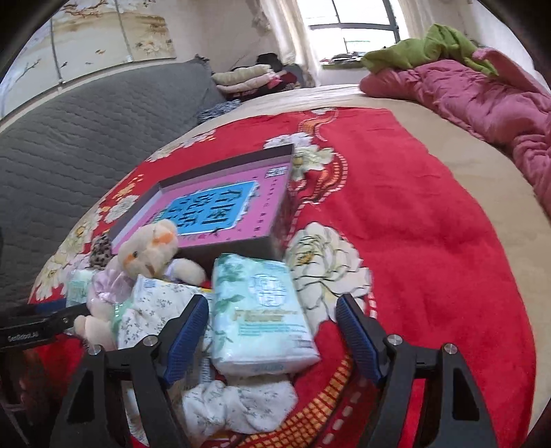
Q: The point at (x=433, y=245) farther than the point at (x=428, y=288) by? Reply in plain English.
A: Compared with the point at (x=428, y=288), the point at (x=433, y=245) is farther from the lens by 28 millimeters.
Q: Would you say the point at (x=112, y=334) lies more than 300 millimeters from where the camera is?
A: no
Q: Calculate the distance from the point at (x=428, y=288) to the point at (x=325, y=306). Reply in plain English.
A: The distance from the point at (x=428, y=288) to the point at (x=325, y=306) is 82 millimeters.
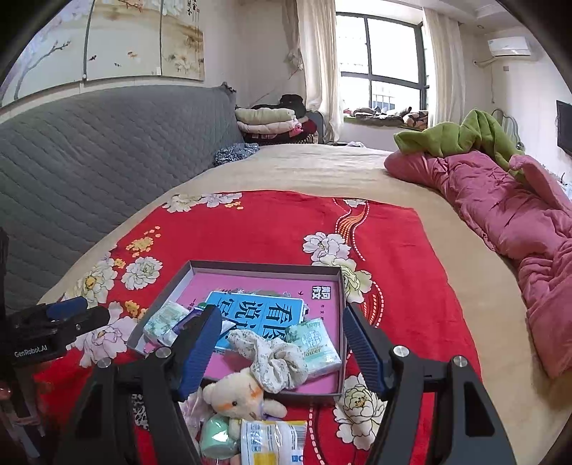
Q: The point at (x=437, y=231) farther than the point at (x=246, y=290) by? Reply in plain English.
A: Compared with the point at (x=246, y=290), the point at (x=437, y=231) is farther from the lens by 125 millimeters.
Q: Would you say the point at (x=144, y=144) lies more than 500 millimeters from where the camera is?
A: yes
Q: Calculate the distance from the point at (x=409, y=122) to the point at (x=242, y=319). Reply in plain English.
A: The distance from the point at (x=409, y=122) to the point at (x=242, y=319) is 2958 millimeters.
